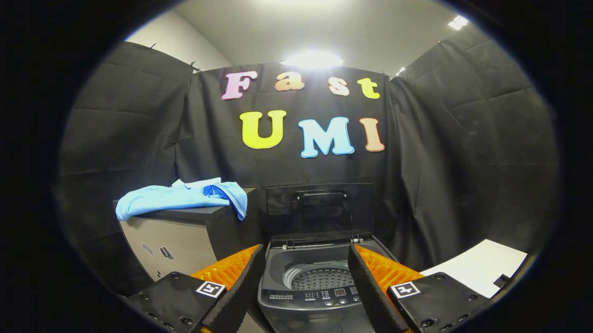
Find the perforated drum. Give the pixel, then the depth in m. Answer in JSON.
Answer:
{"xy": [321, 277], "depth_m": 0.406}

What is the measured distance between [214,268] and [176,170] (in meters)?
1.171

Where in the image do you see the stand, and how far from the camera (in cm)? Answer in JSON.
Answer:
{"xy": [181, 241], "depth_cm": 25.6}

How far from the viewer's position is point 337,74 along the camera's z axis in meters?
1.221

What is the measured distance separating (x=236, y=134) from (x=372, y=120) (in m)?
0.976

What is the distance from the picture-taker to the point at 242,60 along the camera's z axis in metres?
2.589

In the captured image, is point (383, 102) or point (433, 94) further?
point (383, 102)

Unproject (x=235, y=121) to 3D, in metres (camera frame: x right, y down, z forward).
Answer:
(-0.427, -0.367, 1.120)

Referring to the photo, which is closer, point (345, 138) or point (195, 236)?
point (195, 236)

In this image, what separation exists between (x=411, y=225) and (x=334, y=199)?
78.1cm

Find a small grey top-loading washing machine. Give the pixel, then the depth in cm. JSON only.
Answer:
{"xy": [312, 298], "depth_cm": 25.0}

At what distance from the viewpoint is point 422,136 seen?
895 mm

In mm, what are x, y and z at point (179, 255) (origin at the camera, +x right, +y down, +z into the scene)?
(-264, 212, 257)

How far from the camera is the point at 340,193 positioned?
516 millimetres

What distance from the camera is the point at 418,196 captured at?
84.2 centimetres

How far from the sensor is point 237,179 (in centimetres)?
106.7

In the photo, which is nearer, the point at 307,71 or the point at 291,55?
the point at 307,71

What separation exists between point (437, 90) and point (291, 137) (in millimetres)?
1064

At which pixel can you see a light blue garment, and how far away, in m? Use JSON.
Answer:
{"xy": [181, 198], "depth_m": 0.303}

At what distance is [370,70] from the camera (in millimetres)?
1411

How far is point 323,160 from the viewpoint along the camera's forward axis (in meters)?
1.087
